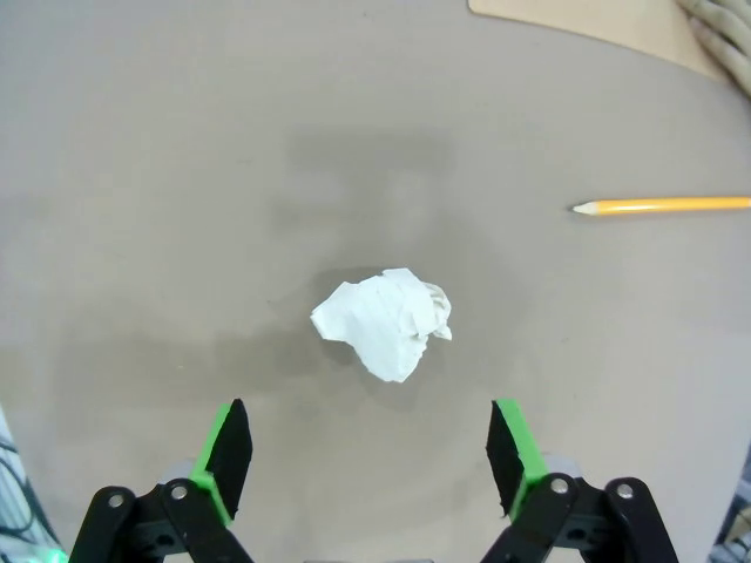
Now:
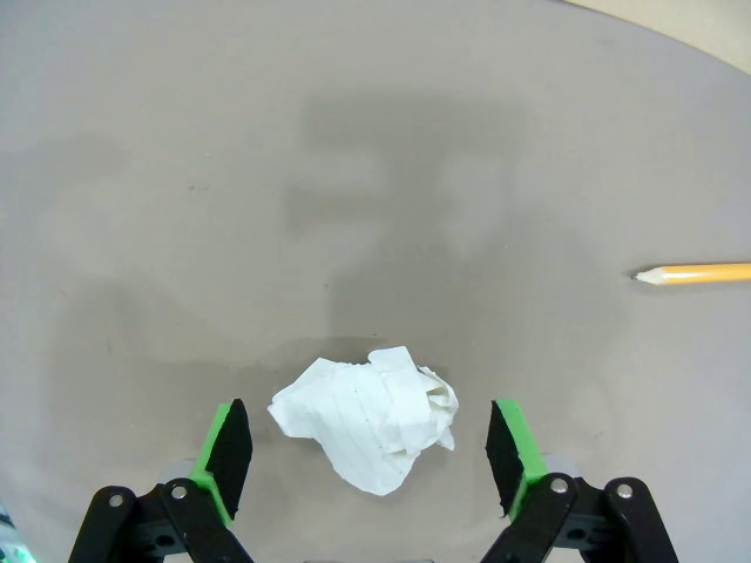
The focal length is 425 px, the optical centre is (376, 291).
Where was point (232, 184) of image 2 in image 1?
[271, 157]
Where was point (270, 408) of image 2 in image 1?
[312, 316]
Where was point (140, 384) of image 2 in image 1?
[189, 325]
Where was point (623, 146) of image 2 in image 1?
[554, 116]
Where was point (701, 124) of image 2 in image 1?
[615, 97]
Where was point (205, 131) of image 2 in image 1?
[248, 119]
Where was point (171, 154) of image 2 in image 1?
[221, 136]
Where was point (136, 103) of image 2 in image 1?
[189, 99]
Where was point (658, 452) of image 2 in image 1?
[619, 358]
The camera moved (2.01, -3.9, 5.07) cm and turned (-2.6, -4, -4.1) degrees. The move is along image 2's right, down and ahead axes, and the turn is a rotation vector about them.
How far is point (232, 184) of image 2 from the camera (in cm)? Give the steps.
Match in image 1: (271, 157)
Lens distortion: too large to triangulate
Estimated depth ~ 14.6 cm
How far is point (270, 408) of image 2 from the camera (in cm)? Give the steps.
Match in image 1: (312, 316)
Lens distortion: small
Without the rotation = (312, 316) rotated by (2.6, 4, 4.1) degrees = (341, 293)
Disparity in y = 293 - 408 = -115 px
Pixels from centre = 293 - 291 = 2 px
Depth = (focal length * move down - pixels from centre * move ahead) / disparity = (425 * (-3.9) - 2 * 5.07) / (-115) = (-1657.5 - 10.14) / (-115) = -1667.64 / (-115) = 14.5 cm
